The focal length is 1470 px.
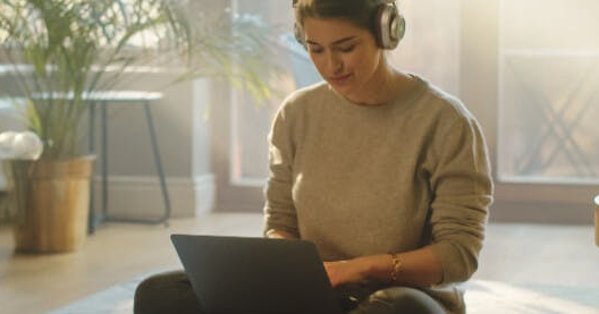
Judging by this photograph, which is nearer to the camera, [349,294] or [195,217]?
[349,294]

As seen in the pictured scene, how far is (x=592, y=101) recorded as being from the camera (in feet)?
18.7

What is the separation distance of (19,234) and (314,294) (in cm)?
241

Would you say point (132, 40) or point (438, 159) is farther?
point (132, 40)

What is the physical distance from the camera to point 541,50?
5.68 metres

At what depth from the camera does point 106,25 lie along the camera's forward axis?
4.85m

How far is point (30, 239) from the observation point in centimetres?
485

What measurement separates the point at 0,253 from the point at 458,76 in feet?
6.32

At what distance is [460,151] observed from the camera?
2750mm

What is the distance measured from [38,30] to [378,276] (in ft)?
8.60

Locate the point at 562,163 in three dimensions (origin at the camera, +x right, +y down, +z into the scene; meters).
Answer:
(1.01, 0.03, 5.74)

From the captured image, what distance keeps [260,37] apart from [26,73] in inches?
38.6

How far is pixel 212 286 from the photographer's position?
8.93 ft

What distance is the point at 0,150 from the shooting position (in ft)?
15.7

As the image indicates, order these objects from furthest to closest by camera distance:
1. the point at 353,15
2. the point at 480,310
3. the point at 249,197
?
the point at 249,197, the point at 480,310, the point at 353,15

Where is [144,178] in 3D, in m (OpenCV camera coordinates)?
(-0.61, 0.08, 5.78)

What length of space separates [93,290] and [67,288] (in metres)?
0.09

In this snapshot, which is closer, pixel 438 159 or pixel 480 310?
pixel 438 159

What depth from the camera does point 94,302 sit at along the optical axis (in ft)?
12.9

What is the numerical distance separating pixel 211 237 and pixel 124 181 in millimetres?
3189

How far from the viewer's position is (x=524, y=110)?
5.73 metres

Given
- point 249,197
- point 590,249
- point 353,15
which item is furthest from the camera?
point 249,197

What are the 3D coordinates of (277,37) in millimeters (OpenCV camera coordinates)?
(-87, -465, 5758)
